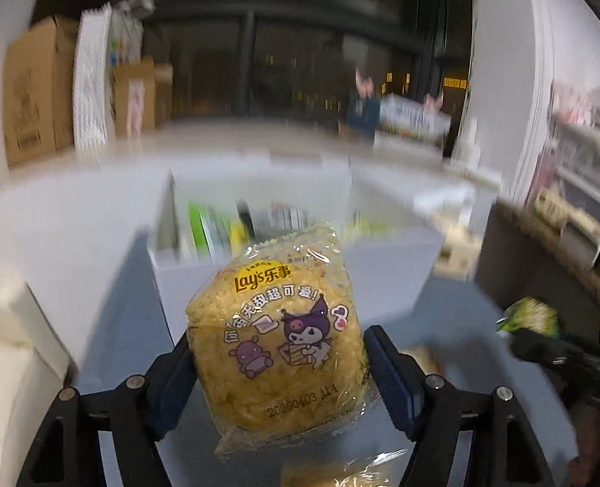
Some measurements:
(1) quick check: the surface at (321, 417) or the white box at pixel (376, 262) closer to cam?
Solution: The surface at (321, 417).
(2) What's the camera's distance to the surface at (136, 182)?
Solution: 36.8 cm.
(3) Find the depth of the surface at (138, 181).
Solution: 36.9 cm.
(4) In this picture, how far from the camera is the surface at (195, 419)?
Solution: 16.8 cm.
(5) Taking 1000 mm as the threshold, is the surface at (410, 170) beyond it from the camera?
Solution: No.
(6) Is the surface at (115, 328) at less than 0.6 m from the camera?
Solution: Yes.
